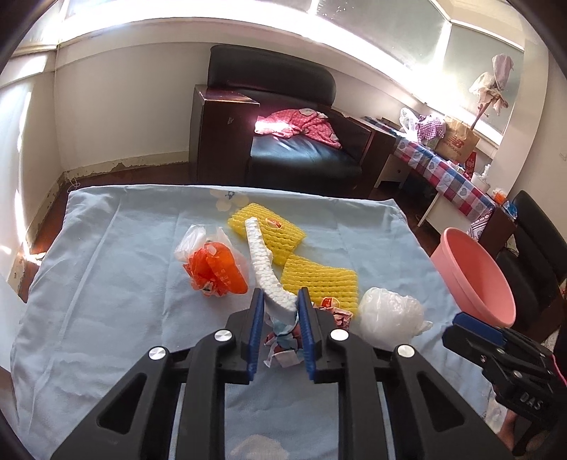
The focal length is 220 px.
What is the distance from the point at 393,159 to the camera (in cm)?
153.8

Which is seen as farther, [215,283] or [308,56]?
[308,56]

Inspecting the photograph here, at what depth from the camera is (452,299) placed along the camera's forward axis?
0.727 ft

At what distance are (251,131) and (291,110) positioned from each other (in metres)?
0.558

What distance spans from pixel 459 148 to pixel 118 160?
8.095 feet

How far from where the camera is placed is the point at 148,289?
6.55 inches

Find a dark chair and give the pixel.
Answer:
(538, 241)

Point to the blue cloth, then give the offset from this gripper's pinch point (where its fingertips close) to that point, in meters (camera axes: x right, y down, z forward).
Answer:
(106, 283), offset (-0.166, 0.006, 0.023)

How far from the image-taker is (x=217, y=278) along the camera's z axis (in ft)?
0.489

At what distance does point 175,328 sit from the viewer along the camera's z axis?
15.0 cm

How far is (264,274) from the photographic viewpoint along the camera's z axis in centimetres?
13.7

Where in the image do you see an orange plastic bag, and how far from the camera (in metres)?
(216, 269), 0.141 metres

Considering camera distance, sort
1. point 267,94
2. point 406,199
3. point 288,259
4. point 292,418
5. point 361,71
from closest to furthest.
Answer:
point 292,418, point 288,259, point 267,94, point 361,71, point 406,199

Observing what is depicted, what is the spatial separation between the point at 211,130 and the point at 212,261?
600 mm

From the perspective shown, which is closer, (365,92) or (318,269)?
(318,269)

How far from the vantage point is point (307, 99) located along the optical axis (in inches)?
43.72

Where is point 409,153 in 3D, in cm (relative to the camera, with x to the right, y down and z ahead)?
(93.4, -64.1, 131.9)

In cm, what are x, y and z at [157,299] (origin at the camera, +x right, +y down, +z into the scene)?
(-10.8, 5.1, 16.3)

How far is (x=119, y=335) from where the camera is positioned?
0.418 ft

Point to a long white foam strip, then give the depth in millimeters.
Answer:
(264,262), 147 millimeters

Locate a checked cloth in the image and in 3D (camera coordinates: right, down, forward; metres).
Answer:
[446,176], at (1.083, -0.422, 1.092)
